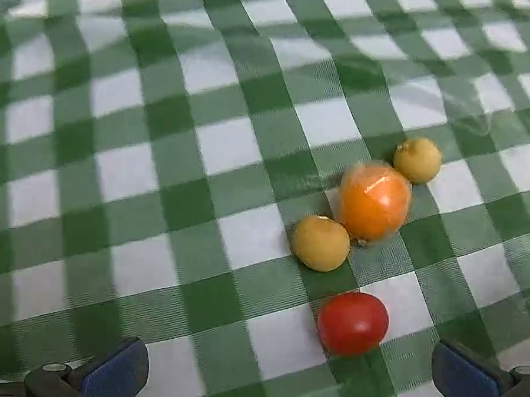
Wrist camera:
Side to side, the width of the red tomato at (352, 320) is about 3.3 centimetres.
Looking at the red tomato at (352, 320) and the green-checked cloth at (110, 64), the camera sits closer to the red tomato.
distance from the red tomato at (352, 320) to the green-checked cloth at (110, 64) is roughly 21.9 centimetres
